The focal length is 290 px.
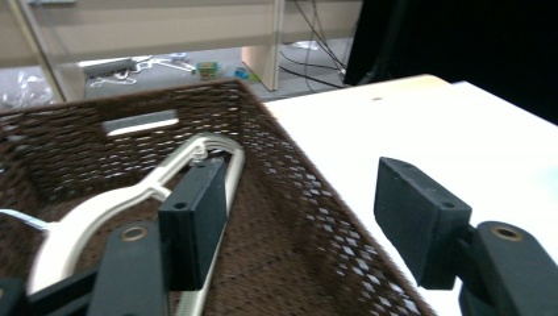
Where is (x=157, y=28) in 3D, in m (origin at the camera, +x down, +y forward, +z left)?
(-0.691, 1.516, 0.645)

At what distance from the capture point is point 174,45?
160.4cm

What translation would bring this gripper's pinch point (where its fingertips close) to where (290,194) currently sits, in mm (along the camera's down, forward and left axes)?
(31, 182, -2)

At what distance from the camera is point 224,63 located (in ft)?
7.579

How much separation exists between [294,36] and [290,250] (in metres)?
1.776

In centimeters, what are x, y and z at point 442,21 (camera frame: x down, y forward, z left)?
(-60.4, 125.7, -73.5)

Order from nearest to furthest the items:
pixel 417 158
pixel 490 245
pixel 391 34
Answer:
pixel 490 245
pixel 417 158
pixel 391 34

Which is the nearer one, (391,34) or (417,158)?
(417,158)

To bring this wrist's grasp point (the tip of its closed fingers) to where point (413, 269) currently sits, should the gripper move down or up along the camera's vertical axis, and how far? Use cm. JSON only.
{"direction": "down", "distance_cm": 2.4}

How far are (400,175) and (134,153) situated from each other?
13.83 inches

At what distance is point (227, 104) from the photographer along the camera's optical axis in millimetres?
376

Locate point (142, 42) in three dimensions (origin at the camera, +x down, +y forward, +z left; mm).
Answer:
(-621, 1534, 731)

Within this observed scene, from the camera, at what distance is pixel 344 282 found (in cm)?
23.4

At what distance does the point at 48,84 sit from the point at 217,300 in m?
1.856

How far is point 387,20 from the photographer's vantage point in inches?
58.82

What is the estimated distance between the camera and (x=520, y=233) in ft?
0.209

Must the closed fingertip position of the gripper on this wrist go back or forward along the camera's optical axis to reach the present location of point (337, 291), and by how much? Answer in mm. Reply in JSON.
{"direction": "forward", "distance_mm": 136}

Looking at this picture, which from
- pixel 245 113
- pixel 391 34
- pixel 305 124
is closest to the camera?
pixel 245 113

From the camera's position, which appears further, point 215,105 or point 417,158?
point 417,158

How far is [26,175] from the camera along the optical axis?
0.311m

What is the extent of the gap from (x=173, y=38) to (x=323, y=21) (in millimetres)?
952

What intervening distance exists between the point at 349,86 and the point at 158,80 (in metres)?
1.396

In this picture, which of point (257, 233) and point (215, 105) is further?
point (215, 105)

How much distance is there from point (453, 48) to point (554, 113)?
0.472 metres

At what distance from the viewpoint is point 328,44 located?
195.3cm

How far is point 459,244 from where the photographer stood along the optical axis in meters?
0.069

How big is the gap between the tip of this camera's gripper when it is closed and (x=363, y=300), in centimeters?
15.3
